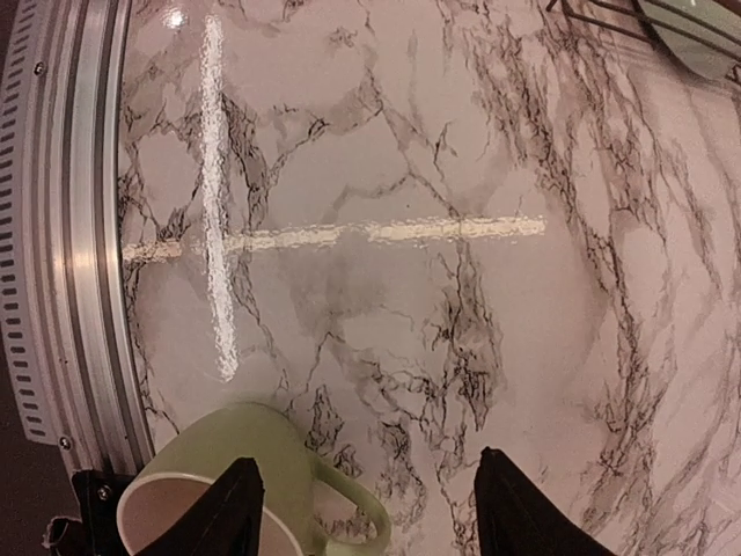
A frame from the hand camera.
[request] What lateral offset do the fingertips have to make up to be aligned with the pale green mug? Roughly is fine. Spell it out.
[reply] fifty-eight millimetres to the left
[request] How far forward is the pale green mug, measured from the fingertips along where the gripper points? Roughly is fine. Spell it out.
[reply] sixty-three millimetres
